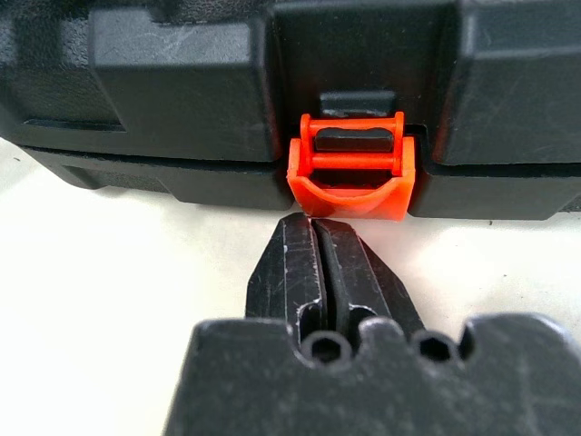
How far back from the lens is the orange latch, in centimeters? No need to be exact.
8
